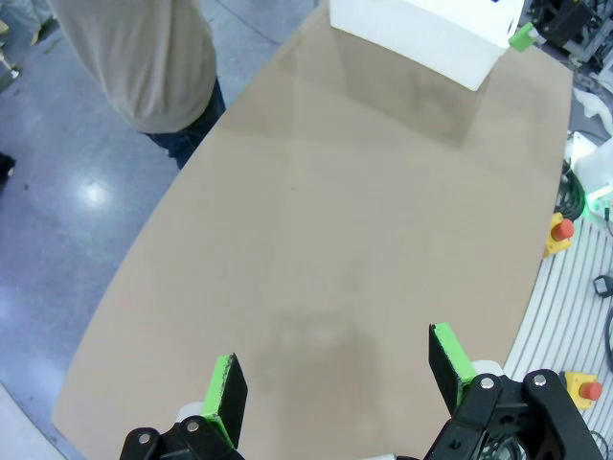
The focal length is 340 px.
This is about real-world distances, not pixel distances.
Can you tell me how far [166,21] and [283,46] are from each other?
25.0 cm

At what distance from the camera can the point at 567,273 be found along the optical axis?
62.6cm

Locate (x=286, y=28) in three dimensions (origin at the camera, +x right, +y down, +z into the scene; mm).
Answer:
(-160, -1312, 1777)

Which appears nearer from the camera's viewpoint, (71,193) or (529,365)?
(529,365)

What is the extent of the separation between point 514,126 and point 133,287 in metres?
0.74

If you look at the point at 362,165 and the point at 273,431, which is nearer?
the point at 273,431

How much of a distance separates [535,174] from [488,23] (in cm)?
33.1

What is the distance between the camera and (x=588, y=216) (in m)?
0.65

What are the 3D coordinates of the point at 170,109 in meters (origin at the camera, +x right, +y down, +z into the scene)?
(-0.287, -0.277, 0.615)

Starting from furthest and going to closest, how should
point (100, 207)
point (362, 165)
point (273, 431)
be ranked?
point (100, 207) → point (362, 165) → point (273, 431)

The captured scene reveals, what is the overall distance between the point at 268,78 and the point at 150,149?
1203 mm

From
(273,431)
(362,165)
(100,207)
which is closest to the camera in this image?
(273,431)

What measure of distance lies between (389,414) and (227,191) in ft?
1.36

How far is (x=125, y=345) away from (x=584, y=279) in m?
0.93

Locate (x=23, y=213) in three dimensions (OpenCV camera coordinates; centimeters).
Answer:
(-162.8, -19.7, 145.0)

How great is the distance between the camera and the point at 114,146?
1537 millimetres

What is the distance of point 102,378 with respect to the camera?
455 mm

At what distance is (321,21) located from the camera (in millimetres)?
623

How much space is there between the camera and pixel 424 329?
0.48 meters

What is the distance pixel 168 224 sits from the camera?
51.6cm

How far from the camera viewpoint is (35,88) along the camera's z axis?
166.9 centimetres

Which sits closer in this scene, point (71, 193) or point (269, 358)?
point (269, 358)

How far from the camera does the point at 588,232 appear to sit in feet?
2.12
